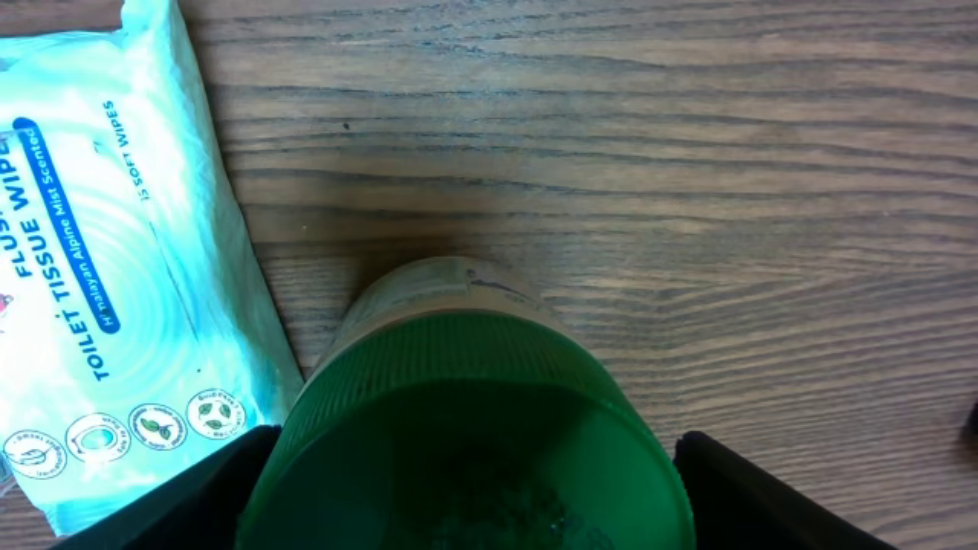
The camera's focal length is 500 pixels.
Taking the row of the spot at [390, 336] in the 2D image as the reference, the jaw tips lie below it.
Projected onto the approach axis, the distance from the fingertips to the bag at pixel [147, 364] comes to 0.027 metres.
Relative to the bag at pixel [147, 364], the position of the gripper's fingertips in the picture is lower.
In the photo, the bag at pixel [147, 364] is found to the left of the gripper.
